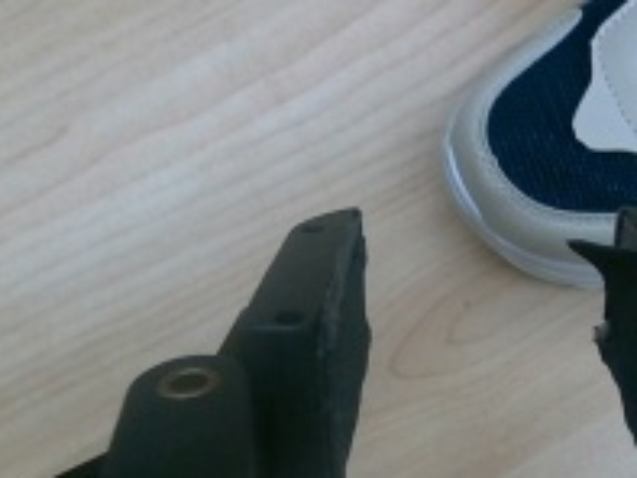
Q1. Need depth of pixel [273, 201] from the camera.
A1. Pixel [273, 201] sits about 9.7 in away.

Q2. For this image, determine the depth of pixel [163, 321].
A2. Roughly 9.7 in.

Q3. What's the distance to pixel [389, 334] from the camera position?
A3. The depth is 9.1 in.

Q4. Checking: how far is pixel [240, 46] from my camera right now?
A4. About 10.2 in.

